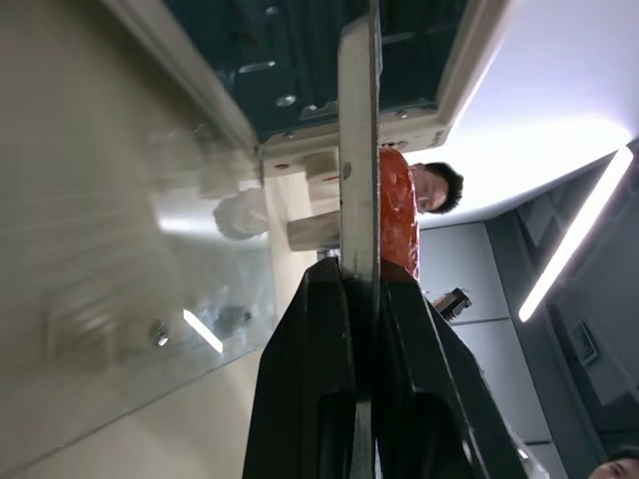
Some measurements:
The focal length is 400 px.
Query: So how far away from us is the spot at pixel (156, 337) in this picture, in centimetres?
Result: 16.7 centimetres
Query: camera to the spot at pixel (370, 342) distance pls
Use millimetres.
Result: 71 millimetres
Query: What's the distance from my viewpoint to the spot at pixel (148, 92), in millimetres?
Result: 185 millimetres
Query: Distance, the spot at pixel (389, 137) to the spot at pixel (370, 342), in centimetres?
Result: 29.4 centimetres
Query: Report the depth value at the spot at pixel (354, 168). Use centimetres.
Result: 7.5 centimetres
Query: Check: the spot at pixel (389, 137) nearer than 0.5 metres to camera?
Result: yes
